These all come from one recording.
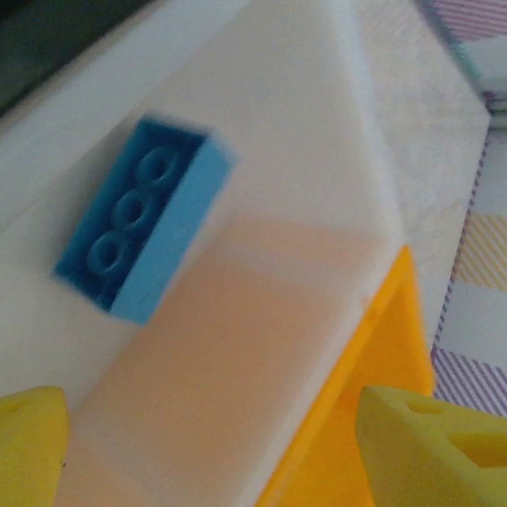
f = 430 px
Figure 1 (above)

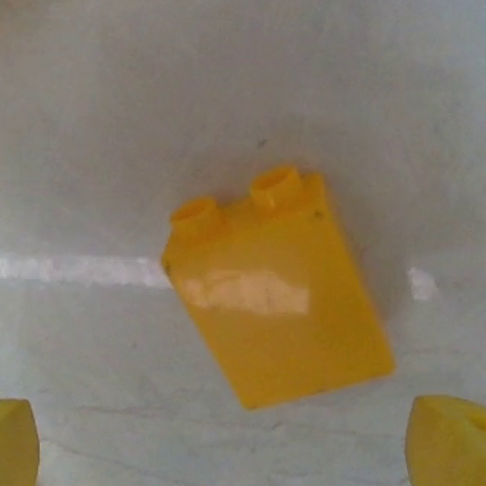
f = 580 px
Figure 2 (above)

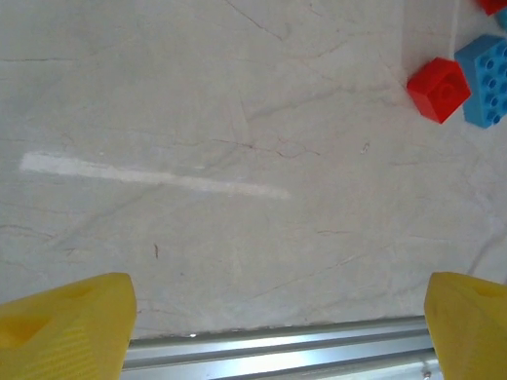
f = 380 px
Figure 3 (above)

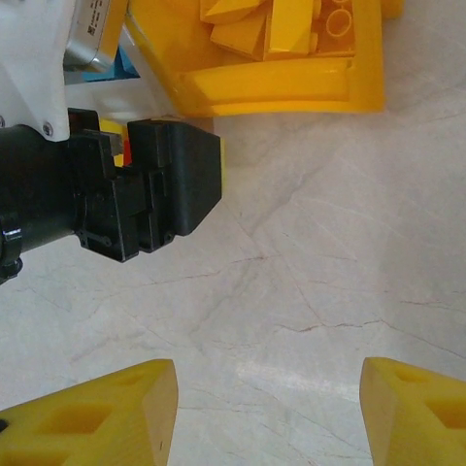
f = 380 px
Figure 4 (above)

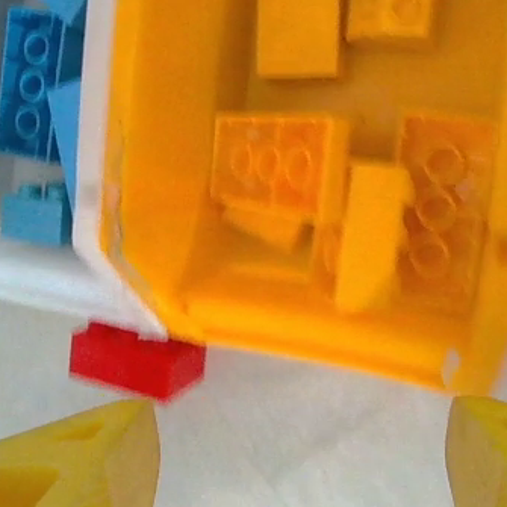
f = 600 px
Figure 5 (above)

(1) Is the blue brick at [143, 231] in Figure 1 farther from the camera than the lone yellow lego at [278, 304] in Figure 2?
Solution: yes
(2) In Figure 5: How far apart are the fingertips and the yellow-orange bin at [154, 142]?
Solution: approximately 5 inches
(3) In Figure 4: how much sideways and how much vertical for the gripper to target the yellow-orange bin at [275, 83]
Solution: right by 0 inches; up by 2 inches
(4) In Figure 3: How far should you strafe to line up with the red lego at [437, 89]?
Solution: right by 4 inches
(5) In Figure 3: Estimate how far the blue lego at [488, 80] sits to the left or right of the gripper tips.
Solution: right by 6 inches
